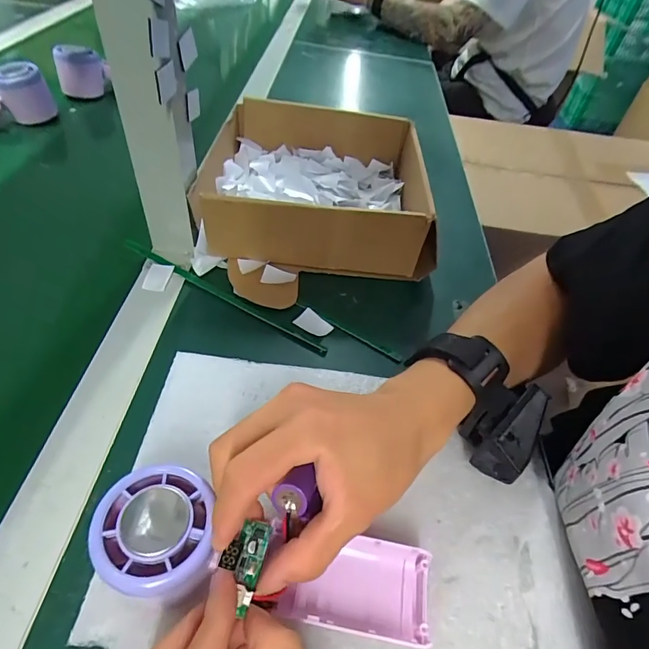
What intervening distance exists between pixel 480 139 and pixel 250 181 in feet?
1.896

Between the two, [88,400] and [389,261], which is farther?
[389,261]

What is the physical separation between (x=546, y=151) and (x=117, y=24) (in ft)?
2.797

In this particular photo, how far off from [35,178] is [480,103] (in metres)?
1.048

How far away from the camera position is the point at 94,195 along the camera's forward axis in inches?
26.18

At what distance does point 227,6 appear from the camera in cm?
93.5

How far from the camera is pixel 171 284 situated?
1.246 ft

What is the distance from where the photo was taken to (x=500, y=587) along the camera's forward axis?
24.1cm

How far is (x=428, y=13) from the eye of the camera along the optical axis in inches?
35.28

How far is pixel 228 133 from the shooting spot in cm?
45.8

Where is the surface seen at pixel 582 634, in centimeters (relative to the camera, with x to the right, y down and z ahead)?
(13.7, 16.5, 22.8)

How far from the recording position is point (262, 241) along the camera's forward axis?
0.386 m

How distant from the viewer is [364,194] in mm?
485

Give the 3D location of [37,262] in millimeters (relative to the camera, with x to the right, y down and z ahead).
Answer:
(-462, -100, 688)

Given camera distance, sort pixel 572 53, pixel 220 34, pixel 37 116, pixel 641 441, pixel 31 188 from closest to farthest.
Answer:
pixel 641 441 < pixel 37 116 < pixel 31 188 < pixel 220 34 < pixel 572 53

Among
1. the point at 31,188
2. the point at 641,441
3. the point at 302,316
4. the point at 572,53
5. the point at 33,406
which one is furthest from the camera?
the point at 572,53

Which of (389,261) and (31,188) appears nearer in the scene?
(389,261)

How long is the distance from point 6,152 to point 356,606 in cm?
66.6

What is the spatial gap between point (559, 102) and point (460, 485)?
4.490 ft

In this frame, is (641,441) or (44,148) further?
(44,148)

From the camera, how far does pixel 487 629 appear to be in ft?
0.748

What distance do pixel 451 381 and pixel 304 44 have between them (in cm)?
78.5

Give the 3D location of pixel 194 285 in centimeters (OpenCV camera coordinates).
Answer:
(-11.7, -3.5, 38.2)
